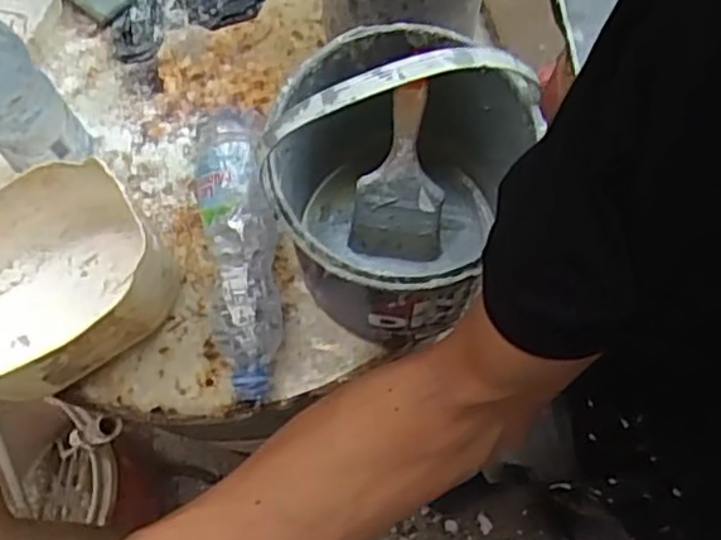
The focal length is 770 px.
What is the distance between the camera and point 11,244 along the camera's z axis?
0.654 metres

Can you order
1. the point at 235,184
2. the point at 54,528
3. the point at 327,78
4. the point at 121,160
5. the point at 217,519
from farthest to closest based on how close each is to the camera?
the point at 54,528 → the point at 121,160 → the point at 235,184 → the point at 327,78 → the point at 217,519

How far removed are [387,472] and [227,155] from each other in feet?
1.057

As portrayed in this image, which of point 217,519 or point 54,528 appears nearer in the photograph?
point 217,519

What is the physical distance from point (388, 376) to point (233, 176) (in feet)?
0.893

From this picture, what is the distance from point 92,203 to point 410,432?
393 mm

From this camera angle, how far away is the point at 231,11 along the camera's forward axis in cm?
75.3

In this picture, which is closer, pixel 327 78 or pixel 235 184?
pixel 327 78

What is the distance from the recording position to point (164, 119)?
2.362ft

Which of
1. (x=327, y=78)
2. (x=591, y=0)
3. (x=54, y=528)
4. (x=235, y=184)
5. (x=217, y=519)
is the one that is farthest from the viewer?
(x=591, y=0)

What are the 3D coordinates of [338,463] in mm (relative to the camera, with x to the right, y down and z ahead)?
(-12, 104, 414)

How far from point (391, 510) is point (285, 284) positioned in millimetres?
304

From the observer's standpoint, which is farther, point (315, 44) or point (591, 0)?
point (591, 0)

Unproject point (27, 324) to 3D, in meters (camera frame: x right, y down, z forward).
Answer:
(-0.285, 0.047, 0.659)

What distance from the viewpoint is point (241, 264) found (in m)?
0.619

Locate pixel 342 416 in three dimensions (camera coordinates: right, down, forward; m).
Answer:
(-0.010, 0.080, 0.422)

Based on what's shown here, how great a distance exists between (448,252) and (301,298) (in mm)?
135

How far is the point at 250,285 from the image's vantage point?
61.8cm

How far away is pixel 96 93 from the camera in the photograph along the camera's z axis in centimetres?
72.9

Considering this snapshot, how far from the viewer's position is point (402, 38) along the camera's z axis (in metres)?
0.531

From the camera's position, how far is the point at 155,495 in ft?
4.767

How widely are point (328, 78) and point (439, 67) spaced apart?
0.162 metres

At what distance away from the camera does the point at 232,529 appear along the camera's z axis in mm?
408
